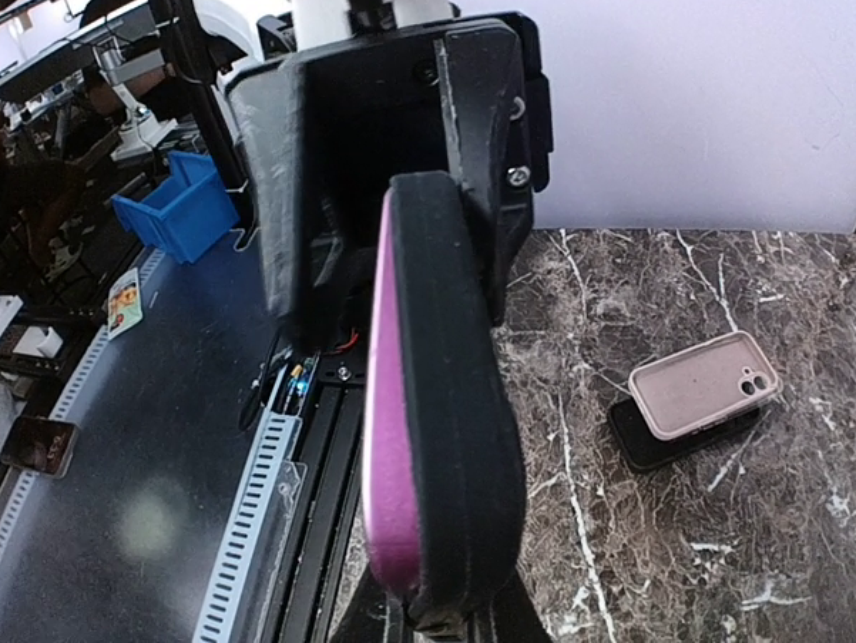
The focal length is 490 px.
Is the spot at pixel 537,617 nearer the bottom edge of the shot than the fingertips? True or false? True.
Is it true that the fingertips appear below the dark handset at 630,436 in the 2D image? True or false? True.
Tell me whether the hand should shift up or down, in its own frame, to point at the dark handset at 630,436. Move down.
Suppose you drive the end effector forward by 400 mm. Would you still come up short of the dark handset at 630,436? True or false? false
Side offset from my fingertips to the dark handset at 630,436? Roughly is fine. Maybe 17 cm to the right.
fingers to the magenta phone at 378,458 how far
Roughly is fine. Distance is 5 cm.
